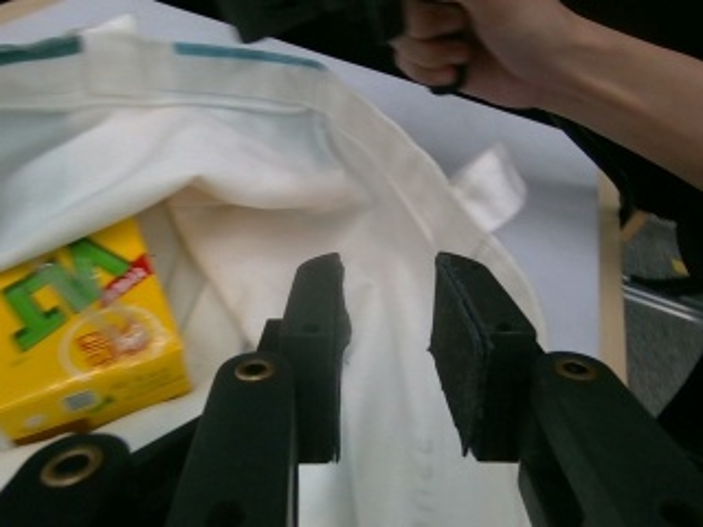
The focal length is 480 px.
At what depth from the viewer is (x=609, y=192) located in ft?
1.232

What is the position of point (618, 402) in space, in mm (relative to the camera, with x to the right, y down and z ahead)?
(34, 18, 62)

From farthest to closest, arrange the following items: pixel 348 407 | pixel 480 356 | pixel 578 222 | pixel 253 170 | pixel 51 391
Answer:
pixel 578 222 > pixel 253 170 > pixel 348 407 > pixel 51 391 > pixel 480 356

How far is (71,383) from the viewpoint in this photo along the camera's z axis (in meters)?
0.163

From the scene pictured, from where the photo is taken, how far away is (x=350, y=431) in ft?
0.613

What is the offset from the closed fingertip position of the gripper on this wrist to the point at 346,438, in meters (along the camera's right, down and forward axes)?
(-0.010, 0.061, 0.072)

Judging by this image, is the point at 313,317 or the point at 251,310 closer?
the point at 313,317

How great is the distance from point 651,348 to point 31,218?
1.241 metres

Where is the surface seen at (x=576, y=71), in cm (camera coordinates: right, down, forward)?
(11.6, -9.9, 24.6)

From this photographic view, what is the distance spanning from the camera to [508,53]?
24.3 cm

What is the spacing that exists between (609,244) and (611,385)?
1.013 ft

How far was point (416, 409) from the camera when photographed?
195 mm

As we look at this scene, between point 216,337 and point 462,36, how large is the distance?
0.198 meters

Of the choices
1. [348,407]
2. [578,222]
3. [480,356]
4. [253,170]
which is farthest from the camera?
[578,222]

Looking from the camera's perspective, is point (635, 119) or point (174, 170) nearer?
point (174, 170)

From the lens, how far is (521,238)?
32.3 centimetres

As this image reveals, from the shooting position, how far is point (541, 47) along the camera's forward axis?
238 mm

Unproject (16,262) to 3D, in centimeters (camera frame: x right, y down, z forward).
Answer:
(-13.4, 0.0, 18.7)

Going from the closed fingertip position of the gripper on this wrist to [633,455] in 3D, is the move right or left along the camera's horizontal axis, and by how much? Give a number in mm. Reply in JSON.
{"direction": "right", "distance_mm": 24}

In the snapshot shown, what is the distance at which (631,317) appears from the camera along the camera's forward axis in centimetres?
115.1

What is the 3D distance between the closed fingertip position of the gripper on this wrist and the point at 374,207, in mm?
167

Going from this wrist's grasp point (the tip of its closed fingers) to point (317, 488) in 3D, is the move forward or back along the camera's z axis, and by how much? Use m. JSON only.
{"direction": "forward", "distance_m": 0.065}

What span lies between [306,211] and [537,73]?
0.142 meters

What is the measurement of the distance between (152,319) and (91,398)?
0.035 metres

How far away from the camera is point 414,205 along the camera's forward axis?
0.706 feet

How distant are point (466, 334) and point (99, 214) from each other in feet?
0.572
